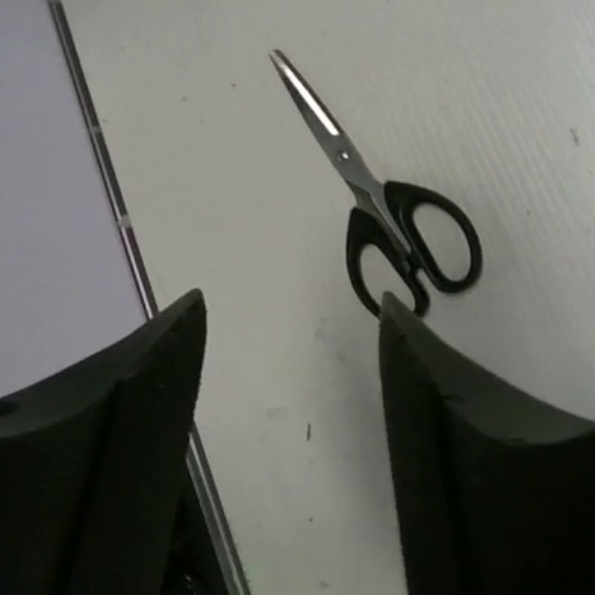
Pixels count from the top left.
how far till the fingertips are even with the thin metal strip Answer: 1.3 inches
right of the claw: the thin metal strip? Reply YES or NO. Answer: NO
